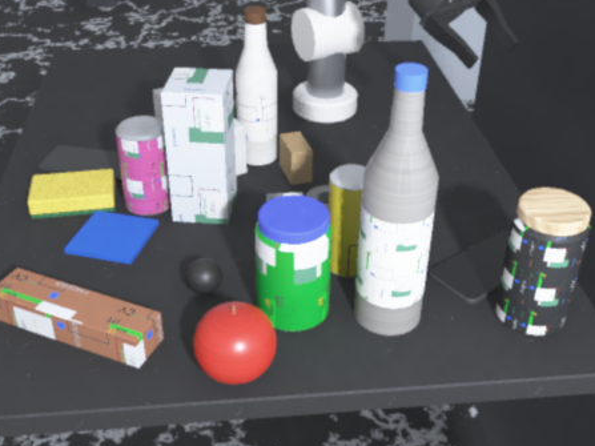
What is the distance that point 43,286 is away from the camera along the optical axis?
0.859 metres

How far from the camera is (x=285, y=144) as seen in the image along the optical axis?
1.111 meters

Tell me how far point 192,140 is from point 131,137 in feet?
0.267

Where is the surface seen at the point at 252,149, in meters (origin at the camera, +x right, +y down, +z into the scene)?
(-0.068, -0.110, 1.148)

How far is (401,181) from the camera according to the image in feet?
2.457

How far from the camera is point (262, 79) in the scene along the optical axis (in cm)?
108.5

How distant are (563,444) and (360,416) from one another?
0.559m

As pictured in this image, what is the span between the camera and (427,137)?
124.1 cm

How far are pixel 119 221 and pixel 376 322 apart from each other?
38.3cm

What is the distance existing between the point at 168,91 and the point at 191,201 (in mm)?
157

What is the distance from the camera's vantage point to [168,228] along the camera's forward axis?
3.354ft

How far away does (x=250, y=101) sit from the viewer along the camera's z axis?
1.103m

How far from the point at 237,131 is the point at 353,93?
281mm

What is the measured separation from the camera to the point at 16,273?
878mm

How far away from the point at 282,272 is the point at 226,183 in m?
0.232

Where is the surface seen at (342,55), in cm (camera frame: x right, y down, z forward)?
(7.4, -27.3, 124.4)

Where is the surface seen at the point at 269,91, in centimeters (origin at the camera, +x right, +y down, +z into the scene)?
(-4.0, -19.0, 110.1)

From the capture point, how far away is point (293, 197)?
838mm
